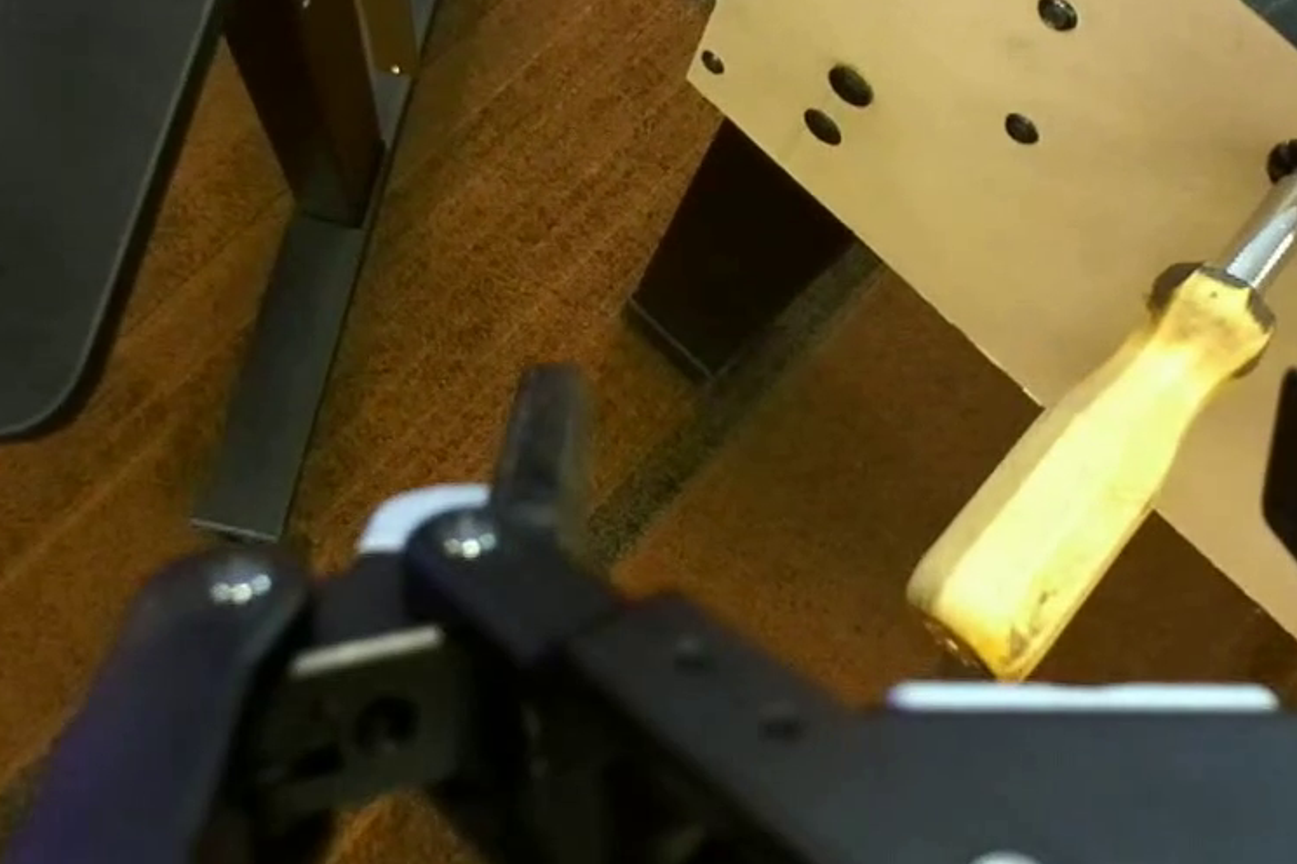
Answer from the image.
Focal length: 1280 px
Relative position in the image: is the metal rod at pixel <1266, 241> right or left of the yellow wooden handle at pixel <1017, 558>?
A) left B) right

B

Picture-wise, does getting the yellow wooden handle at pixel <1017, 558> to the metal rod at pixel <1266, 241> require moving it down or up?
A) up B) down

A

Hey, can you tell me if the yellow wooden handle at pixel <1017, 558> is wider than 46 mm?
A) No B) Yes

A

